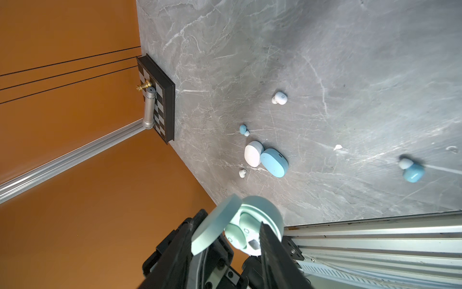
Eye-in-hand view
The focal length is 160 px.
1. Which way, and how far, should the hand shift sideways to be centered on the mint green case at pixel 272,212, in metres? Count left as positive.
-0.032
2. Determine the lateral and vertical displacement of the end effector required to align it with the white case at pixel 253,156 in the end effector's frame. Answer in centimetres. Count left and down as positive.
(-5.9, 10.2)
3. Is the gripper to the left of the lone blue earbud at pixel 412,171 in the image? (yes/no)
Yes.
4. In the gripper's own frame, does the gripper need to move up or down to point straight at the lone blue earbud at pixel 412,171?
down
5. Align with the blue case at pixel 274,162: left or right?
right
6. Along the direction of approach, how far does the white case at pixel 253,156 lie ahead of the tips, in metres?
0.247
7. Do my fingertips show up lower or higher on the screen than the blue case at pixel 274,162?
Lower.
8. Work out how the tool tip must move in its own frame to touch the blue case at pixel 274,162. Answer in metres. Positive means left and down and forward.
(-0.095, 0.093, 0.213)
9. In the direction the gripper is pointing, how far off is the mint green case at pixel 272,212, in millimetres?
20
